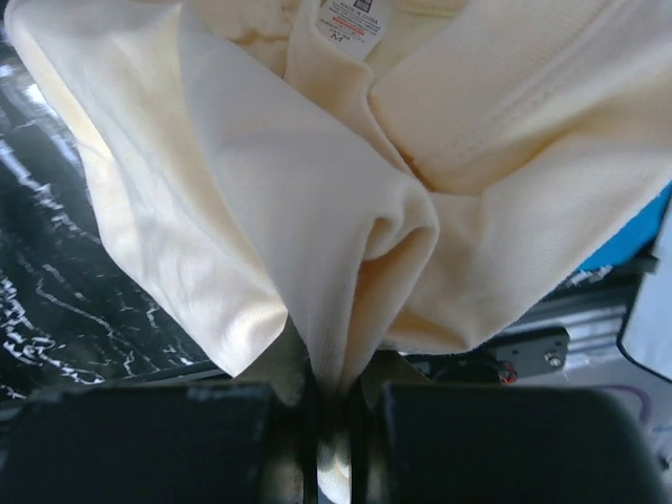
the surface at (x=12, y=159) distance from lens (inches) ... 9.5
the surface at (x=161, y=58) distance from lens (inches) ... 6.5
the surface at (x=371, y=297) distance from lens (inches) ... 3.8
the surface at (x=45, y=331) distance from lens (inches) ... 13.8
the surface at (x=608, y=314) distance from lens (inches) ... 14.2
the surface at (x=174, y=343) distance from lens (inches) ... 14.6
